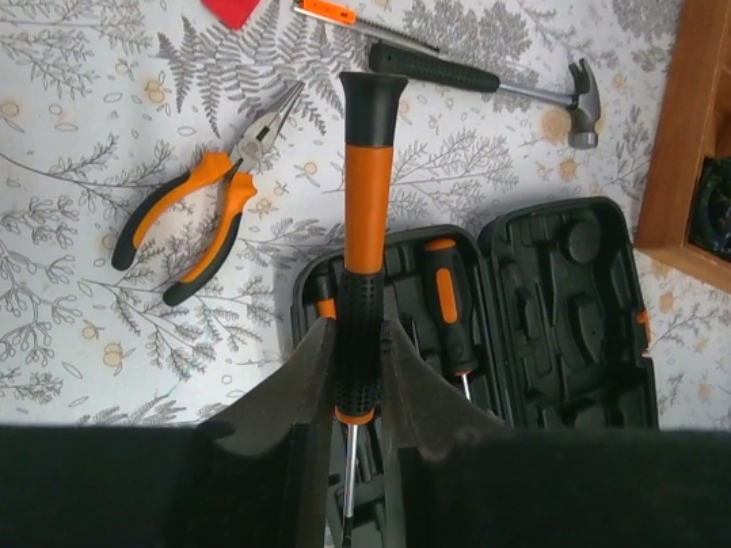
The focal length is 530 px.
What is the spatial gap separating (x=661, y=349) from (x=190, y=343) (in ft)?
1.41

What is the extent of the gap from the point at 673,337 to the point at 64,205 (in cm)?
52.7

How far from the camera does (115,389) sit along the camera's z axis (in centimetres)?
31.5

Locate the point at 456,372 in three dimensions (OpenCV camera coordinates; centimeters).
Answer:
(6.5, 7.0, 37.8)

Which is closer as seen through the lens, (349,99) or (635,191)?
(349,99)

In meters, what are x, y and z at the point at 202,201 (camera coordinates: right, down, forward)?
(-0.103, -0.046, 0.333)

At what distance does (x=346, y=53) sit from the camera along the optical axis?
1.214ft

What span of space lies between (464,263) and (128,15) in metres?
0.27

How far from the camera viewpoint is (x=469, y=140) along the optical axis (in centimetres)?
41.2

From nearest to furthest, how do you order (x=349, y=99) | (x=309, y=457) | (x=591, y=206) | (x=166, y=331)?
1. (x=309, y=457)
2. (x=349, y=99)
3. (x=166, y=331)
4. (x=591, y=206)

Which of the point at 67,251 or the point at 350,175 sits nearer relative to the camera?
the point at 350,175

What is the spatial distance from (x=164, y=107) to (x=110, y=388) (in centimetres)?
17.3

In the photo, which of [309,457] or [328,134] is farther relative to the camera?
[328,134]

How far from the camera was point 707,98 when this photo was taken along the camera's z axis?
455mm

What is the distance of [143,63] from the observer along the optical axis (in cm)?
31.7

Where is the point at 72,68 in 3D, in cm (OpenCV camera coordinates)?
(-17.0, -12.0, 30.2)

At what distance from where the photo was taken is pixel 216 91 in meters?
0.34

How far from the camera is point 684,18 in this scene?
50.7 cm

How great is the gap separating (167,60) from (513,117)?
0.27m

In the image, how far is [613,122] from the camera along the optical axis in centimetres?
47.4

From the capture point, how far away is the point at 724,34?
0.46 m

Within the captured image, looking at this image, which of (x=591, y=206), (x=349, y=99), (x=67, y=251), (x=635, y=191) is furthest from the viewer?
(x=635, y=191)

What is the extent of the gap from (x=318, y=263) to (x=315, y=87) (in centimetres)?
12.7
